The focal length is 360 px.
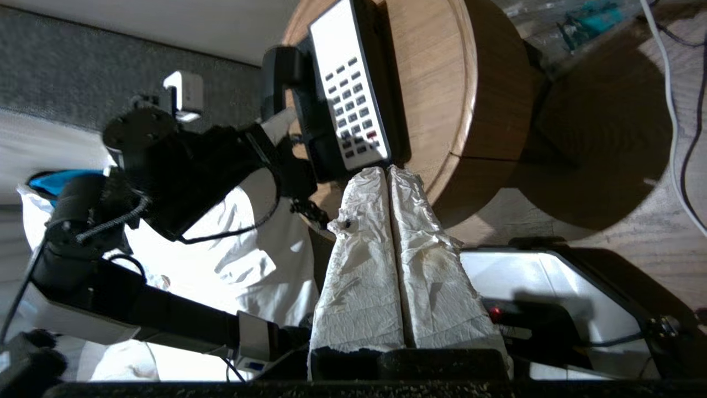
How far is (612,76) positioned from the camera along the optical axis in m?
0.764

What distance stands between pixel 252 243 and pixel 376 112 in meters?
0.603

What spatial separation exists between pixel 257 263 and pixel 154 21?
0.564 meters

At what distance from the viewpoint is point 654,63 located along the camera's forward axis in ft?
2.333

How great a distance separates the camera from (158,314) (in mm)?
496

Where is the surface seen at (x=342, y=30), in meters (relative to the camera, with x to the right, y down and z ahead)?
(-0.015, -0.203, 0.420)

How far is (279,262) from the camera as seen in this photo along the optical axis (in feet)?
3.135

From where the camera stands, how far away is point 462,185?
0.415m

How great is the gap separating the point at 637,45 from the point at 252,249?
0.975m

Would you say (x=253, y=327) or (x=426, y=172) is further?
(x=253, y=327)

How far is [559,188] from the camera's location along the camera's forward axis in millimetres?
858

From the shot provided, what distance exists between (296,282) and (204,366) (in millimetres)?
342

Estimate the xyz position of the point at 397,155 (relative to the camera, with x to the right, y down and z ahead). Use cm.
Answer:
(5.1, -5.5, 42.4)

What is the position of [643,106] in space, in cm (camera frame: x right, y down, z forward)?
(60.0, -19.7, 73.0)

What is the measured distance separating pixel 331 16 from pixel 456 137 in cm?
21.6

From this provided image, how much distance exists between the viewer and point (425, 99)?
0.404m

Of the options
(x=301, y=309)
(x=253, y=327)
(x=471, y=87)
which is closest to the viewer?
(x=471, y=87)

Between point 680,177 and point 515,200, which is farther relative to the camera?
point 515,200

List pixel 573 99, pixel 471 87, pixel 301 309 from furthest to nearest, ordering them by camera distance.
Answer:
pixel 301 309
pixel 573 99
pixel 471 87

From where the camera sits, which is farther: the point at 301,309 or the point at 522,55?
the point at 301,309

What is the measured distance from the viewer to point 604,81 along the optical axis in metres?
0.775

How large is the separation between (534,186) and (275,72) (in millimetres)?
721

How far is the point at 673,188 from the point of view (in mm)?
706
